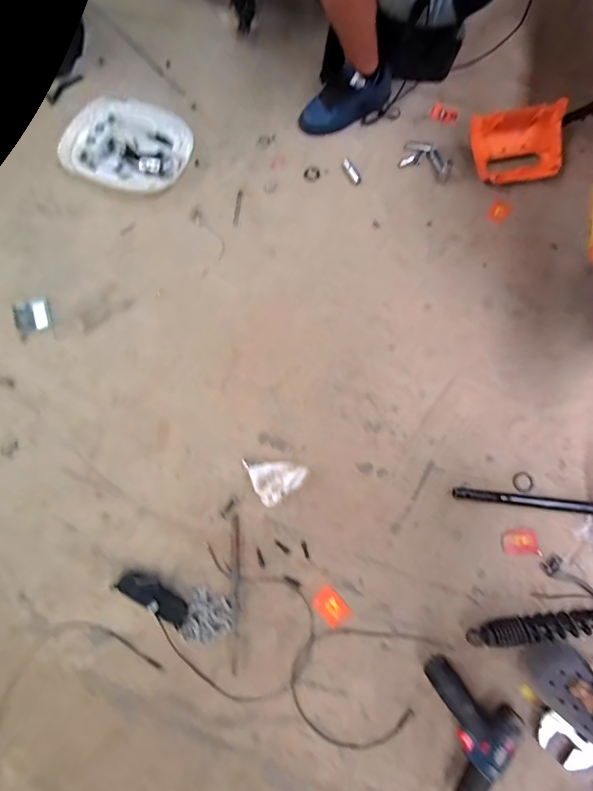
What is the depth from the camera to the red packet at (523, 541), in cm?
83.4
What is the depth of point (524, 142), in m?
0.997
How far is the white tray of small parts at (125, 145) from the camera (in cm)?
110.1
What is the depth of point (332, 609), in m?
0.804
